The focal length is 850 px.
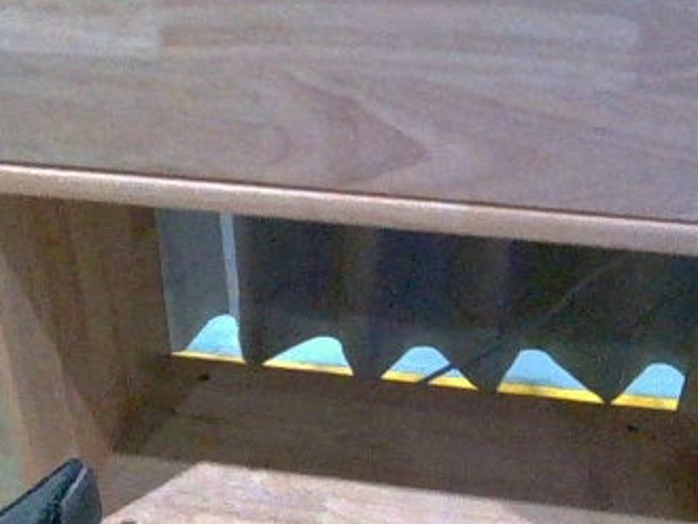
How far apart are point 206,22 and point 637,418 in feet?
2.155

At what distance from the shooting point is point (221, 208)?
51.7 centimetres

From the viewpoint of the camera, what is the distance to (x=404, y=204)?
0.495 metres

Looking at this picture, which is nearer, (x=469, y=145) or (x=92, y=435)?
(x=469, y=145)

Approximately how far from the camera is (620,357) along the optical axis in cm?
87.2

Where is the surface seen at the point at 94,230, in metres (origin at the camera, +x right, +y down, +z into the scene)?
(-0.209, -0.026, 0.701)

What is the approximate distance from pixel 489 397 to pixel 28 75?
612 mm

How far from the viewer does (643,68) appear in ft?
1.413

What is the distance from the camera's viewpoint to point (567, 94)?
0.444 m

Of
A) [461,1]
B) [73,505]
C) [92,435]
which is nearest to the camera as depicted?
[73,505]

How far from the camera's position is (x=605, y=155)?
457 mm

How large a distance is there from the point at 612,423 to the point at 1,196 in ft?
2.115

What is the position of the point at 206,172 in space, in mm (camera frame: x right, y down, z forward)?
(-84, -52, 507)

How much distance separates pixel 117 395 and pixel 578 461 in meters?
0.455

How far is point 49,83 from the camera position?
1.631 feet

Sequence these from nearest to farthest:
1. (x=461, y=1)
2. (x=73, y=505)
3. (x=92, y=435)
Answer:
(x=73, y=505), (x=461, y=1), (x=92, y=435)

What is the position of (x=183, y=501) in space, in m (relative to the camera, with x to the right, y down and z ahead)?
(-0.154, 0.223, 0.775)

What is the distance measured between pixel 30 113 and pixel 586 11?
1.047 ft

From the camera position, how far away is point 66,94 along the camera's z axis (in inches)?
19.61

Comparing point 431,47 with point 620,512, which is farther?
point 620,512

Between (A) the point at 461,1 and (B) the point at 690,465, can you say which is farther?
(B) the point at 690,465

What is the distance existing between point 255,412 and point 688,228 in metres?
0.550

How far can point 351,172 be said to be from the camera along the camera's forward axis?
490mm
